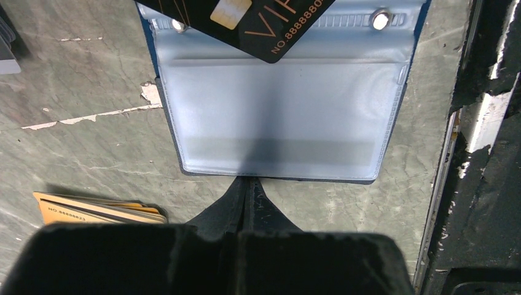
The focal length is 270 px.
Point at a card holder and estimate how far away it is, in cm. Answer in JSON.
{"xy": [276, 117], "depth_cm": 11.1}
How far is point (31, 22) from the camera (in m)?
0.11
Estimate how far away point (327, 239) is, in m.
0.03
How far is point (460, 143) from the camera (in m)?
0.12
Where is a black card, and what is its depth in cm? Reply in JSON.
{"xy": [239, 18], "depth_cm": 8.9}
